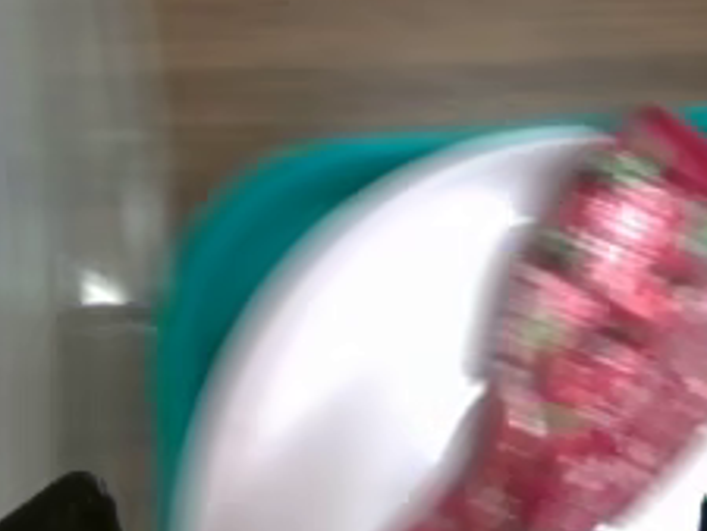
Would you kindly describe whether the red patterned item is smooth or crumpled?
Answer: It looks crumpled.
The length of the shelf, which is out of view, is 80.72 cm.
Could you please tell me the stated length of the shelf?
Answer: 80.72 cm
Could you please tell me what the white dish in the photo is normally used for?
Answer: Serving or holding food
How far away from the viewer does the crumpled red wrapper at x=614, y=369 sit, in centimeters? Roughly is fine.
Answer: 23cm
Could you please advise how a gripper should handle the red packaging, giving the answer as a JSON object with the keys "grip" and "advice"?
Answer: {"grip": "gentle pinch", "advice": "Lift it slowly and avoid squeezing hard, in case there is something inside."}
